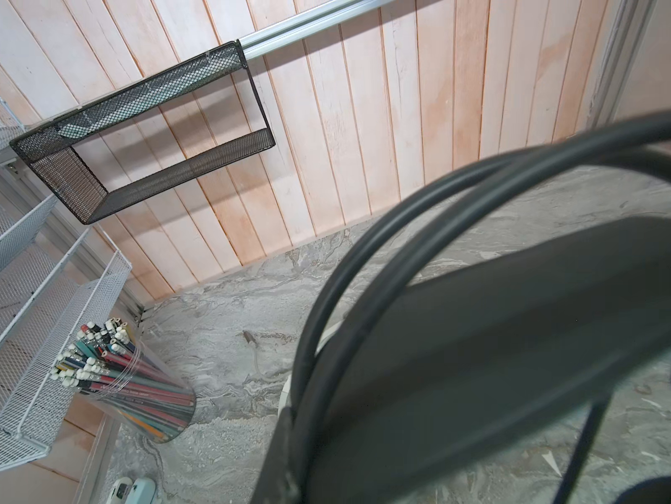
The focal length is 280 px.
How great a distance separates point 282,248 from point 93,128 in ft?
1.401

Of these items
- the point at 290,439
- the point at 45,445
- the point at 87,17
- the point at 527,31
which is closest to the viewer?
the point at 290,439

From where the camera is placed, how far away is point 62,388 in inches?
11.92

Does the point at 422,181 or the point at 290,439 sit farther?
the point at 422,181

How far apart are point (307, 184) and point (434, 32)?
354 mm

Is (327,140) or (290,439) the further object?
(327,140)

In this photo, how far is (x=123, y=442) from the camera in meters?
0.402

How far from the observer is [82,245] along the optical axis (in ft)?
1.748

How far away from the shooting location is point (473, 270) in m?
0.087

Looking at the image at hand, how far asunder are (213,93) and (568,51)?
2.386ft

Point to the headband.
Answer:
[518,326]

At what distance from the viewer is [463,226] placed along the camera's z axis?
6.2 cm

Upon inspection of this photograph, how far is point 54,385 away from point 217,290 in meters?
0.334

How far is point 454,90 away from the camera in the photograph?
2.075ft

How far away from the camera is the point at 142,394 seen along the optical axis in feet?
1.130

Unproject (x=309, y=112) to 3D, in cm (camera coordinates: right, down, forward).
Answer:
(-5.6, -25.8, 56.6)

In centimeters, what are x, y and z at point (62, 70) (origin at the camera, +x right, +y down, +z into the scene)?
(-44.1, -27.4, 41.1)

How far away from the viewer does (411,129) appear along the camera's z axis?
64.9 centimetres
